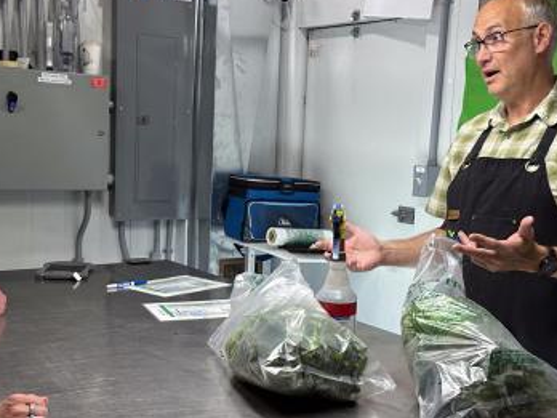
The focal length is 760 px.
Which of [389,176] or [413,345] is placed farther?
[389,176]

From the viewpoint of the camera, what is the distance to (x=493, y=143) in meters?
2.09

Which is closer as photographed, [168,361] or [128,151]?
[168,361]

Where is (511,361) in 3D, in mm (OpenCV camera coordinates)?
(345, 228, 1171)

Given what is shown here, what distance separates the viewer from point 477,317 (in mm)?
1251

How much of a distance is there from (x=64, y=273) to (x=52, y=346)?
0.80 meters

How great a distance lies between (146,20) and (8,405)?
2.63 meters

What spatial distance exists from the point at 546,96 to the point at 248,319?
1.11m

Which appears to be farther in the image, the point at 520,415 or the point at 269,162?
the point at 269,162

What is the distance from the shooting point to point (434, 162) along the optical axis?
10.9ft

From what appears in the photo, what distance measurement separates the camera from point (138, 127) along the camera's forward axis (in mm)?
3533

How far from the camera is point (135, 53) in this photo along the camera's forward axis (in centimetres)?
345

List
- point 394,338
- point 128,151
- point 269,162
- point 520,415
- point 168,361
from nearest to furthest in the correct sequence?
point 520,415 → point 168,361 → point 394,338 → point 128,151 → point 269,162

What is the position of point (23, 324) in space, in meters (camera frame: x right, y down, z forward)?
(-0.60, 0.27, 1.75)

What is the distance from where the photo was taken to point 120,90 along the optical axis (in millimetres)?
3450

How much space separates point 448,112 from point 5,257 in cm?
202

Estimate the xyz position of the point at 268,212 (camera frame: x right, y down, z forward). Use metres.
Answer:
(-0.05, 0.02, 3.65)

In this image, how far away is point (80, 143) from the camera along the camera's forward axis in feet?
10.8

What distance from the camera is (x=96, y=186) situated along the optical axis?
3358 millimetres

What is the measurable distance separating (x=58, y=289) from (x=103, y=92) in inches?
53.5

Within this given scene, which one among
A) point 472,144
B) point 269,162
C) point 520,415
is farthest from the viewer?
point 269,162

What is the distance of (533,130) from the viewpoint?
2.01 meters

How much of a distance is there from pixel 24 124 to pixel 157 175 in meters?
0.72
